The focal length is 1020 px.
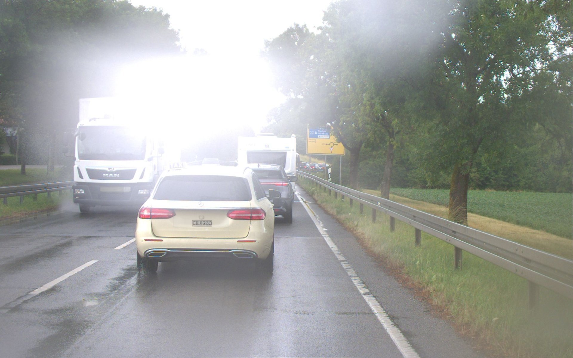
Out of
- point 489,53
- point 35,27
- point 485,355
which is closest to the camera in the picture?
point 485,355

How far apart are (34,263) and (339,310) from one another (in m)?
6.34

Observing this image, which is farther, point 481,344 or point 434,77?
point 434,77

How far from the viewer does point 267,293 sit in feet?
39.4

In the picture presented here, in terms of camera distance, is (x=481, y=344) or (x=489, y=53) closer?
(x=481, y=344)

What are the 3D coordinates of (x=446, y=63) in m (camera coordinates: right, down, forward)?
(4.24, -2.91, 26.80)

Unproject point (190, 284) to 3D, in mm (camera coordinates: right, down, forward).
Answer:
(-1171, 1342, 12686)

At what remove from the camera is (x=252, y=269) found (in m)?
12.8

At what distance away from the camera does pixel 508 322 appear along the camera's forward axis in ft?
29.2

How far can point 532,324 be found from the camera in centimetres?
879

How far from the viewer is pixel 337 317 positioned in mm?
10021

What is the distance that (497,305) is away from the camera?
991cm

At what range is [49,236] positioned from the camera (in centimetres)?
2030

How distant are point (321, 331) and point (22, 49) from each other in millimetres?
44619

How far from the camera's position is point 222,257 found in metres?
12.8

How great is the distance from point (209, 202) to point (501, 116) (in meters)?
16.0

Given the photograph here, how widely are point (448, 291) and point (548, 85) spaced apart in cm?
1538

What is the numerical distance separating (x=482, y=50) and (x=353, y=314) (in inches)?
680

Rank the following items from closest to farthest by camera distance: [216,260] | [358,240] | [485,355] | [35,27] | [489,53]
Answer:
1. [485,355]
2. [216,260]
3. [358,240]
4. [489,53]
5. [35,27]

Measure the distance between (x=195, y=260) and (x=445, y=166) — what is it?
15762mm

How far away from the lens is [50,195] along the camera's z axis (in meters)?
34.7

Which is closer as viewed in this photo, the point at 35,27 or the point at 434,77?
the point at 434,77

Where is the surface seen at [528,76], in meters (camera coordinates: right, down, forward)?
(6.47, -2.62, 27.11)
